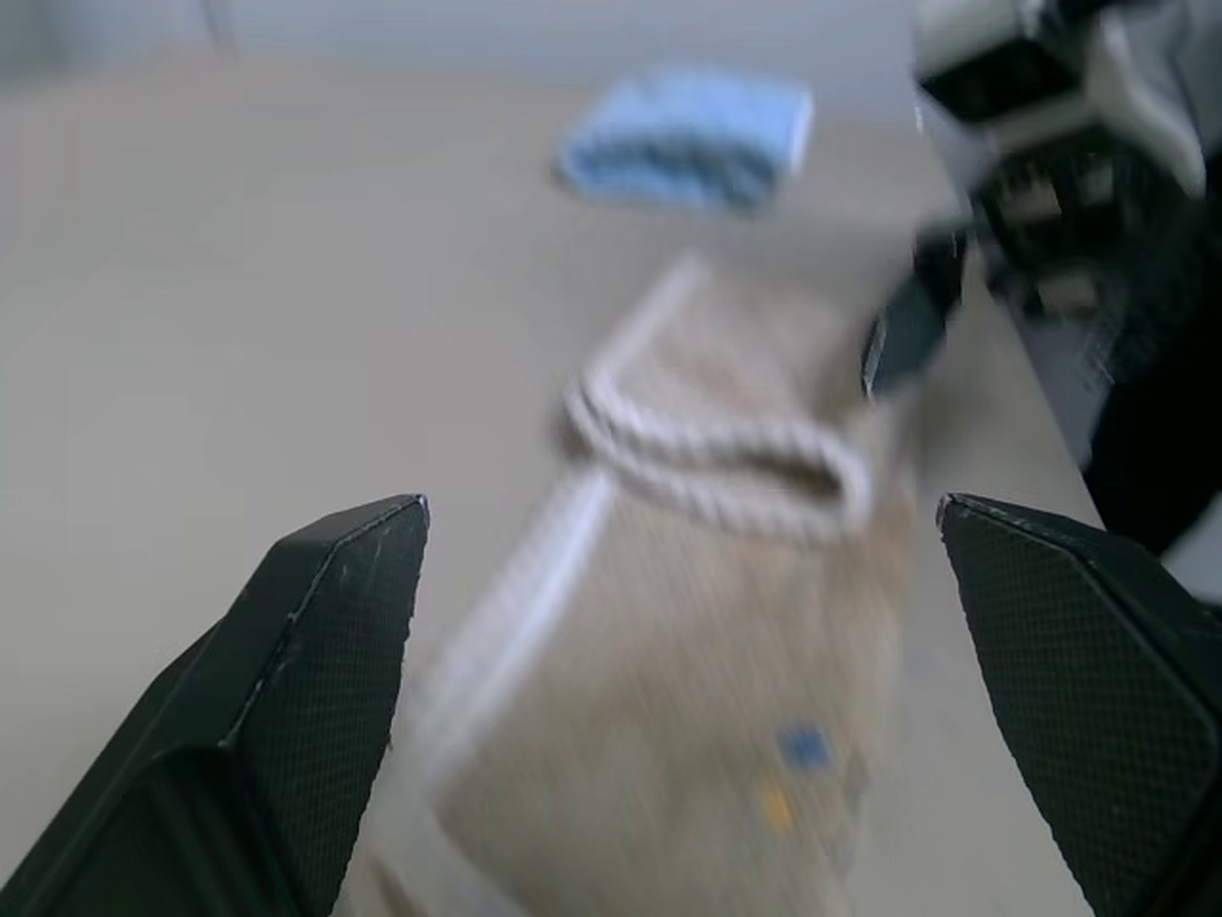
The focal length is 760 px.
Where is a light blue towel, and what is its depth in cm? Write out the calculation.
Pixel: (680, 134)
Endpoints: (580, 125), (803, 147)
Apparent size = √((803 - 580)² + (147 - 125)²) = 224 px
Real size ≈ 14.4 cm
Depth = focal length · real size / apparent size = 760 · 14.4 / 224 = 48.9 cm
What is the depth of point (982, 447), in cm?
29.5
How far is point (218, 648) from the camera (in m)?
0.06
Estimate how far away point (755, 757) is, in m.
0.19
